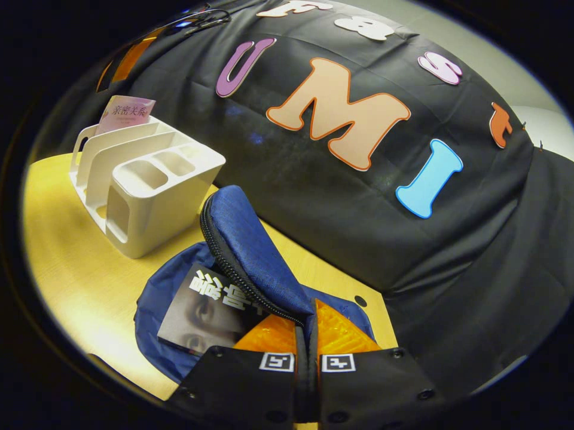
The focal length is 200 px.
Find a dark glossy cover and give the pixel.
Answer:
[204, 310]

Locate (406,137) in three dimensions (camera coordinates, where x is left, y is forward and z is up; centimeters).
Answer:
(-35.1, 44.9, 27.2)

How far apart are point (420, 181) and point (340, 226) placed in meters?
0.317

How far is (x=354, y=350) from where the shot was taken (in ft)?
0.225

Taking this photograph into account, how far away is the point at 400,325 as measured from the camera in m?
0.621

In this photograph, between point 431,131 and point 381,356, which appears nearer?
point 381,356

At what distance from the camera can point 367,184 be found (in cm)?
54.0

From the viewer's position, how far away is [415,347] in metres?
0.464

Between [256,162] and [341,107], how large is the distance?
1.084ft

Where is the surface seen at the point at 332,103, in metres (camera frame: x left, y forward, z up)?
(-0.121, 0.455, 0.370)

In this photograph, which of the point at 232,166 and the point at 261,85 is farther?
the point at 232,166

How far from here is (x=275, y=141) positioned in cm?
55.9

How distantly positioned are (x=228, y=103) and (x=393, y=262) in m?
0.878

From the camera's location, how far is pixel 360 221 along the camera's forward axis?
0.583 meters

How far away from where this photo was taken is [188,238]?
1.210ft

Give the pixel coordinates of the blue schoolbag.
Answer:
(156, 298)

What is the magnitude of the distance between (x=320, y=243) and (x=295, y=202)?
0.602 ft

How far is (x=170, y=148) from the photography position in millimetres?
302

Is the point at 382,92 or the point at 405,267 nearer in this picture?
the point at 382,92
